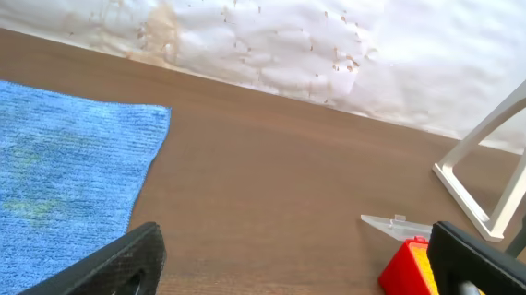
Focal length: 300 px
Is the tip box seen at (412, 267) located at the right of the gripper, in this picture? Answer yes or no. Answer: Yes
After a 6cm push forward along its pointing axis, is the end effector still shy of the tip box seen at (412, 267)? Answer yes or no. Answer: Yes
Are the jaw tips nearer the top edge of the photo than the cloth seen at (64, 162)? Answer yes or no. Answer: No
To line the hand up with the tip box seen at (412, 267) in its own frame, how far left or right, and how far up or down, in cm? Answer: right 10.1, then down 15.2
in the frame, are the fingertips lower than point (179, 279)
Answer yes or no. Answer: No
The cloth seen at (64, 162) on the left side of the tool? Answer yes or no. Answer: Yes
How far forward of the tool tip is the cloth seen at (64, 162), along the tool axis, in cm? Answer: 17.0
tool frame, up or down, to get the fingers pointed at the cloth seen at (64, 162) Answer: down
